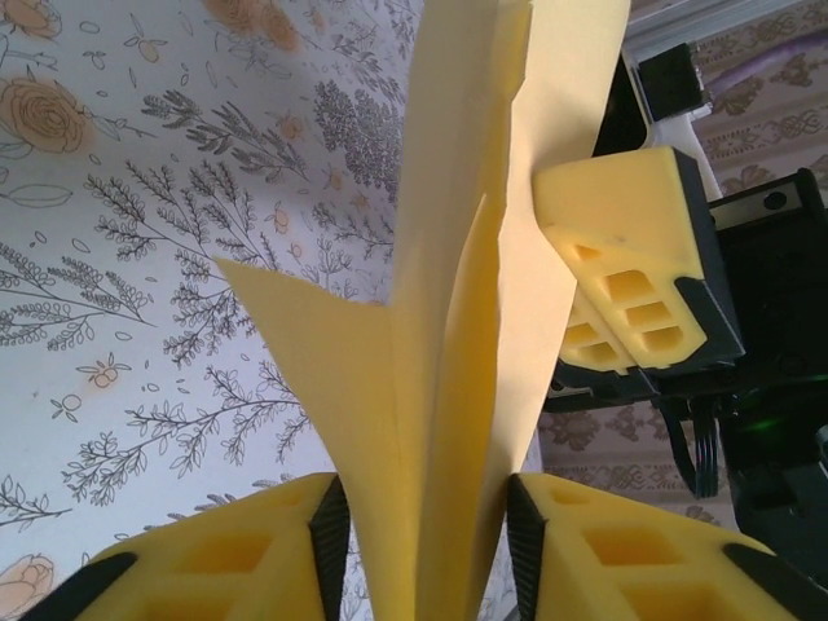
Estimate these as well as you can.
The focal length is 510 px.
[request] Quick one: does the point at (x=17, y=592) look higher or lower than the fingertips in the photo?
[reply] lower
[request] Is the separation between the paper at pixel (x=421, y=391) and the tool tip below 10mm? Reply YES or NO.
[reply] NO
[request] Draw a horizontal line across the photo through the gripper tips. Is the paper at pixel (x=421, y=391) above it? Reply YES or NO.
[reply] YES
